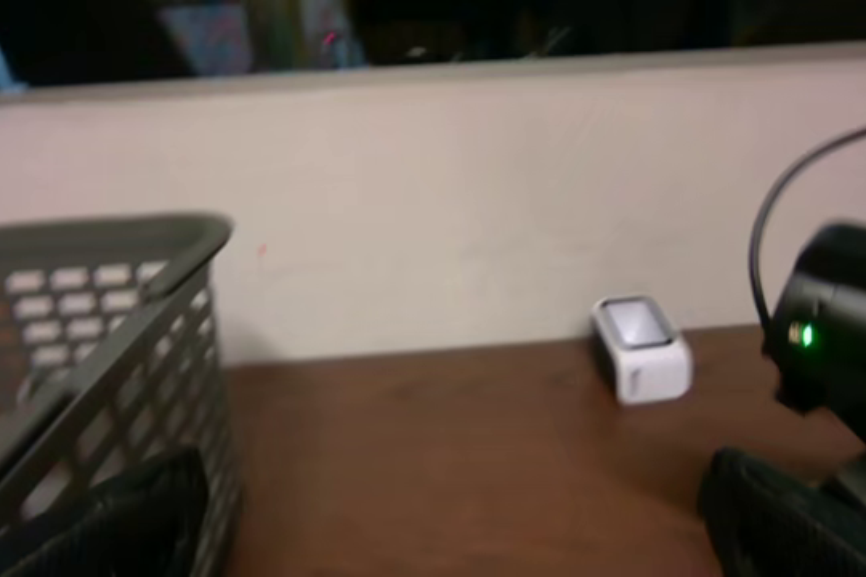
What's the approach-axis offset to the grey basket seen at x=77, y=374 from the fingertips (inches)? Use a full sentence. -> Along where the gripper points, the separation between its tips and the grey basket is 4.3 inches.
In the photo, does the grey basket appear to the left of the hand? Yes or no? -> Yes.
